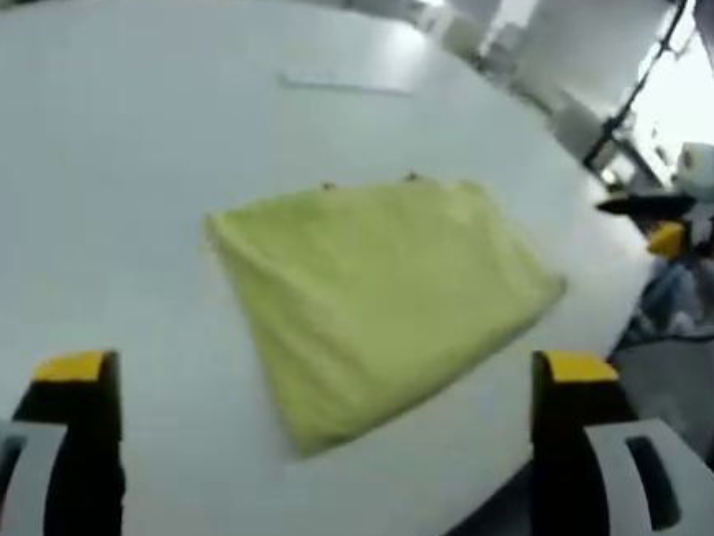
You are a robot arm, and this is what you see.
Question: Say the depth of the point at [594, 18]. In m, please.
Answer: The camera is 2.848 m from the point at [594, 18].

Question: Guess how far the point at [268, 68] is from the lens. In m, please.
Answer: Its depth is about 0.499 m.

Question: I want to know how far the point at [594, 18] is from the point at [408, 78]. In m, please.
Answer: Somewhere around 4.550 m.

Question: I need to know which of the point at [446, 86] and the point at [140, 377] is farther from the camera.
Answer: The point at [446, 86], by depth.

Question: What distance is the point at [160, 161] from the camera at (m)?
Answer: About 0.301 m from the camera.

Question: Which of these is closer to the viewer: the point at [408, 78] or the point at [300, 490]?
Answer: The point at [300, 490] sits closer.

